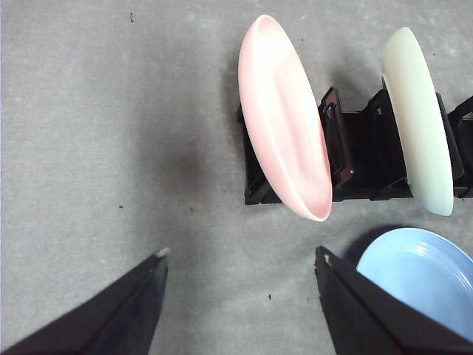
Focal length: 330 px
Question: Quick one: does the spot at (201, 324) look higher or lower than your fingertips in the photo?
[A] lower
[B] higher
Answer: [A]

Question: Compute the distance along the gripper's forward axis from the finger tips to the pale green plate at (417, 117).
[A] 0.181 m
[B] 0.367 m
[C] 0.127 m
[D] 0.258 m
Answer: [A]

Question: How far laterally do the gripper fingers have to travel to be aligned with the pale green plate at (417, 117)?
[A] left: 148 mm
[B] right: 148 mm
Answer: [B]

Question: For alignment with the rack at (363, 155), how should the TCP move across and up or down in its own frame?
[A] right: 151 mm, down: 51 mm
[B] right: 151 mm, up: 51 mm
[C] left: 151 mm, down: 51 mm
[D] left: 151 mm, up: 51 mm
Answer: [A]

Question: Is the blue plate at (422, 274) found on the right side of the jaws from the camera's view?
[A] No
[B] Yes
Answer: [B]

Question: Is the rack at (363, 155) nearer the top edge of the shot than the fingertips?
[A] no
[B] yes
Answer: [B]

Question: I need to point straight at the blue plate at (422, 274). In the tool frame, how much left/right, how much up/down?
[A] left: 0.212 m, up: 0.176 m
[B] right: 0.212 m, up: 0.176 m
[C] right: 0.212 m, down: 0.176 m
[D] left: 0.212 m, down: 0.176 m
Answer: [C]

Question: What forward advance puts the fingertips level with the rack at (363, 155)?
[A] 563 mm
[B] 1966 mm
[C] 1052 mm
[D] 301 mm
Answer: [D]

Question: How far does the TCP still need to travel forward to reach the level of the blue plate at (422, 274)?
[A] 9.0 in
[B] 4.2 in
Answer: [A]

